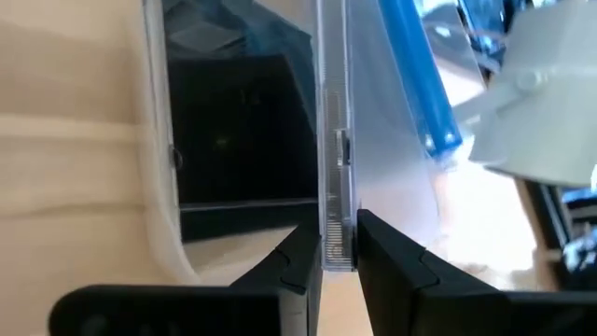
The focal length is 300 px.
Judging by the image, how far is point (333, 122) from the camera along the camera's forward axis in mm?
88

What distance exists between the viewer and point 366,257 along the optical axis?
0.082 metres

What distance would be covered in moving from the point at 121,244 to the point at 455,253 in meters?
0.308

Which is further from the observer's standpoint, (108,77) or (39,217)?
(108,77)

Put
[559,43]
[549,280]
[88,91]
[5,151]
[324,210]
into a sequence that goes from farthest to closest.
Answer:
[549,280] → [559,43] → [88,91] → [5,151] → [324,210]

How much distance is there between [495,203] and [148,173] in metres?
0.435

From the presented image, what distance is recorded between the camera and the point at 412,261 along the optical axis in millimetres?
66

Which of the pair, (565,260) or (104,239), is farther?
(565,260)

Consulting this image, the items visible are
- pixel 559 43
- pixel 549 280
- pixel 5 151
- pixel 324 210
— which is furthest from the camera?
pixel 549 280

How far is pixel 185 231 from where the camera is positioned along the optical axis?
0.159 m

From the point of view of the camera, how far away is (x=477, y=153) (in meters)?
0.319

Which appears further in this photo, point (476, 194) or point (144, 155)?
point (476, 194)

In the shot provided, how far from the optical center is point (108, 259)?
140 millimetres

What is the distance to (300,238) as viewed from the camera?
8.1 cm

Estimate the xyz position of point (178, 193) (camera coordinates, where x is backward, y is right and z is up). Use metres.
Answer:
(-0.160, -0.065, -0.012)

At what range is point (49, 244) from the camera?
129 millimetres

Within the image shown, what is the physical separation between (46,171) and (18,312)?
5.8 cm

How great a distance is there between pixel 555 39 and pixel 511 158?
10.7cm

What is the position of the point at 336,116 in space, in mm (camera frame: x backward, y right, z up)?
(-88, 10, 16)

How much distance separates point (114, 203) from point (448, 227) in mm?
309

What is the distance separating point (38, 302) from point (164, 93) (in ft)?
0.367

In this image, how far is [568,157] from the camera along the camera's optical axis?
0.259 metres

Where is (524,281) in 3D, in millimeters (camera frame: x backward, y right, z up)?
(-401, 300, -148)
